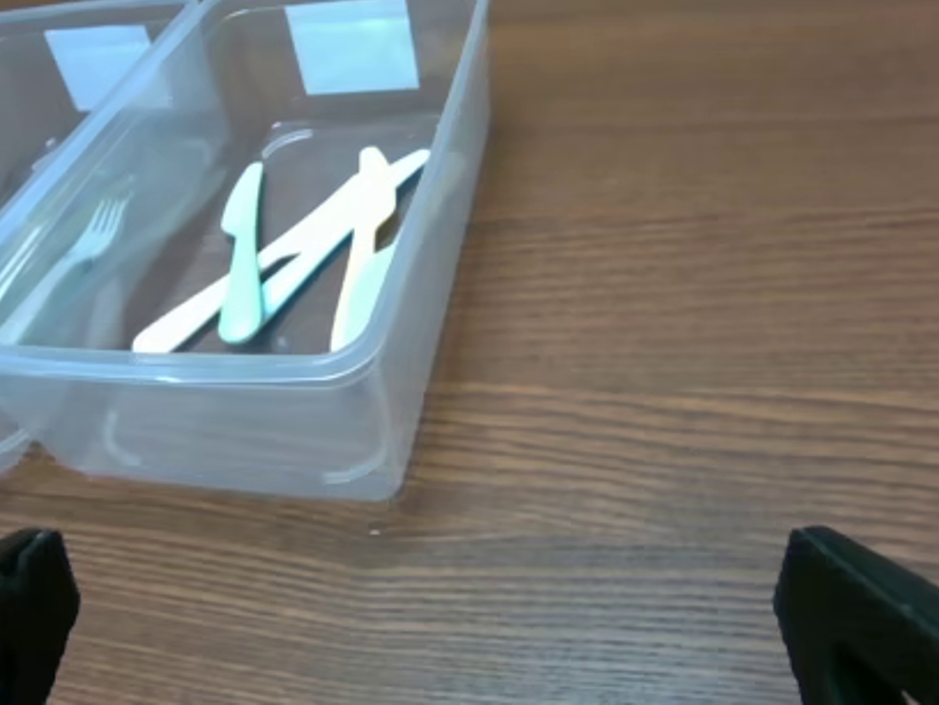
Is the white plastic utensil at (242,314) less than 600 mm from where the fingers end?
Yes
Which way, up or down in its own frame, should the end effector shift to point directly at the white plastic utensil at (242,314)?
Down
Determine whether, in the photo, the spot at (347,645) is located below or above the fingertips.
Below
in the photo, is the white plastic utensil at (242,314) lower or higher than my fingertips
Higher
